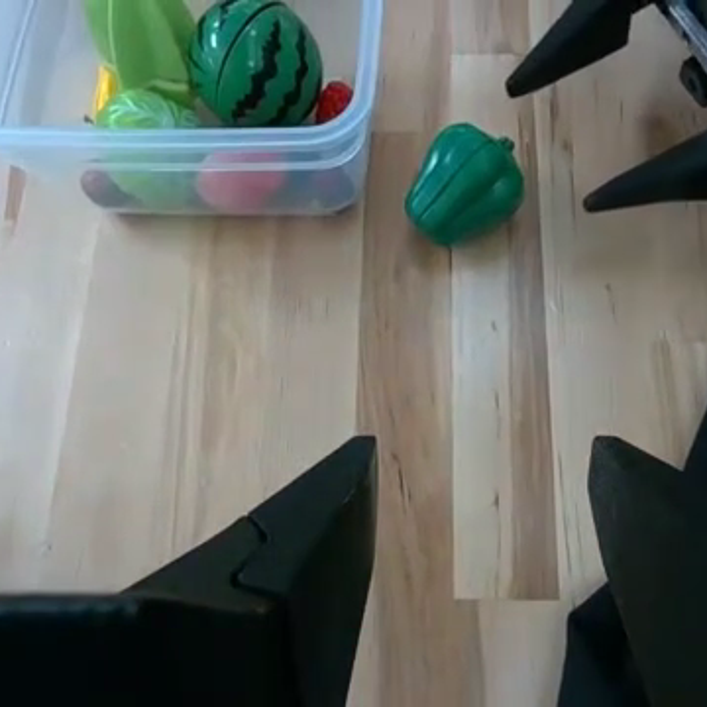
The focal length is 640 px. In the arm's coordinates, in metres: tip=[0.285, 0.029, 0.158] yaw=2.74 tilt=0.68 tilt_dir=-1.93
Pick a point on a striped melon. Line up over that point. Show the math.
Striped melon: pixel (258, 63)
Going straight down, the gripper lands at: (478, 535)
Gap right in the picture: about -0.093 m
Gap up in the picture: about 0.197 m
Picture right, in the arm's axes = (cos(yaw), sin(yaw)) = (cos(2.74), sin(2.74)) = (-0.920, 0.391)
Picture up, in the arm's axes = (-sin(yaw), cos(yaw)) = (-0.391, -0.920)
Move = gap right * picture right + gap up * picture up = -0.093 * (-0.920, 0.391) + 0.197 * (-0.391, -0.920) = (0.009, -0.218) m
Goal = tip + move = (0.285, 0.029) + (0.009, -0.218) = (0.294, -0.189) m
Length of the move = sqrt(0.009^2 + (-0.218)^2) = 0.218 m
Lined up before moving (within 0.02 m)? 0.218 >= 0.02, so no
